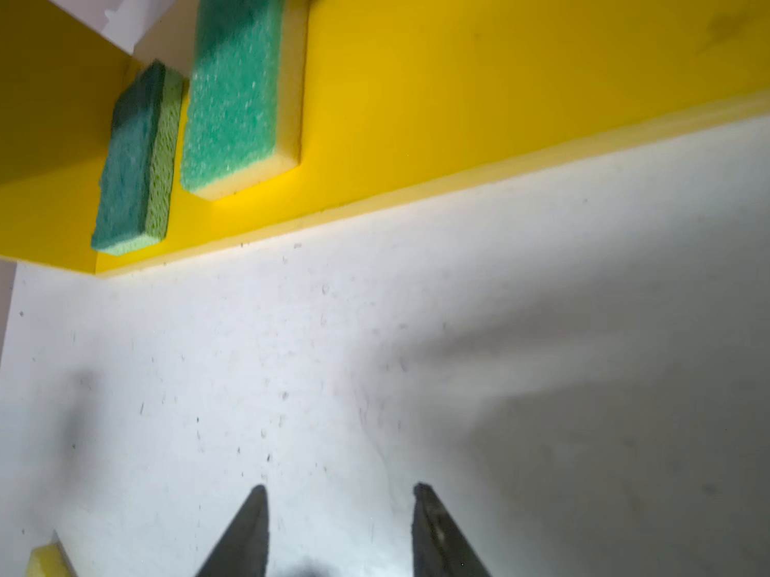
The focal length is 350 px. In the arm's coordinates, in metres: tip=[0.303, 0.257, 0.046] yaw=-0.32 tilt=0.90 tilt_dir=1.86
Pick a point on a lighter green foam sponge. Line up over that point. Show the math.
Lighter green foam sponge: pixel (138, 170)
Where the gripper would land: (402, 479)
Error right in the picture ~ -0.161 m
Error up in the picture ~ 0.157 m
Picture right, in the arm's axes = (cos(yaw), sin(yaw)) = (cos(-0.32), sin(-0.32)) = (0.949, -0.315)
Picture up, in the arm's axes = (-sin(yaw), cos(yaw)) = (0.315, 0.949)
Move = error right * picture right + error up * picture up = -0.161 * (0.949, -0.315) + 0.157 * (0.315, 0.949) = (-0.103, 0.200) m
Target = tip + move = (0.303, 0.257) + (-0.103, 0.200) = (0.200, 0.457) m
Length of the move = sqrt((-0.103)**2 + 0.200**2) = 0.225 m
Lined up before the move (within 0.02 m)? 0.225 >= 0.02, so no
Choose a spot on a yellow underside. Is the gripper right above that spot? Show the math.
Yellow underside: pixel (454, 95)
Where the gripper would land: (402, 479)
Error right in the picture ~ 0.034 m
Error up in the picture ~ 0.121 m
Picture right, in the arm's axes = (cos(yaw), sin(yaw)) = (cos(-0.32), sin(-0.32)) = (0.949, -0.315)
Picture up, in the arm's axes = (-sin(yaw), cos(yaw)) = (0.315, 0.949)
Move = error right * picture right + error up * picture up = 0.034 * (0.949, -0.315) + 0.121 * (0.315, 0.949) = (0.070, 0.104) m
Target = tip + move = (0.303, 0.257) + (0.070, 0.104) = (0.373, 0.361) m
Length of the move = sqrt(0.070**2 + 0.104**2) = 0.125 m
Lined up (within 0.02 m)? 0.125 >= 0.02, so no
